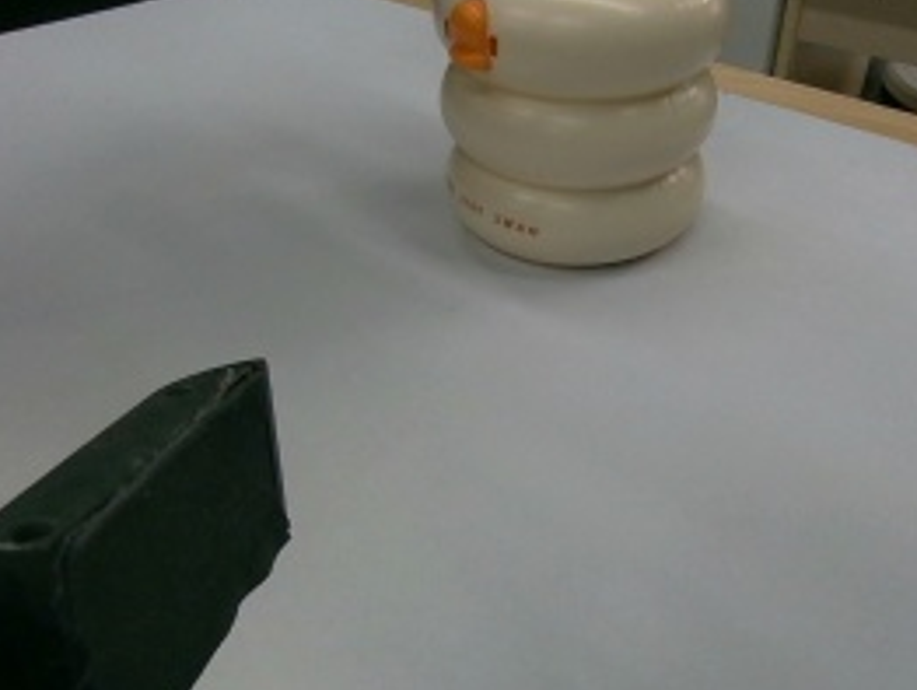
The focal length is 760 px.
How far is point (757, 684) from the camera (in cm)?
16.7
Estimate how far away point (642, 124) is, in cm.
25.3
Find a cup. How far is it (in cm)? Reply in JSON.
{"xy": [579, 85], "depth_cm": 24.0}
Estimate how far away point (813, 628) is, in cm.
17.8
